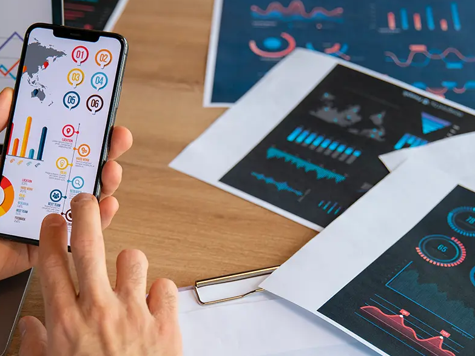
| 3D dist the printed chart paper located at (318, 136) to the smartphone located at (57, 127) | 23.9 cm. |
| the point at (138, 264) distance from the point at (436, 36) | 47.1 cm. |
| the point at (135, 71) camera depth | 92.2 cm. |
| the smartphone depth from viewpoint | 70.6 cm. |
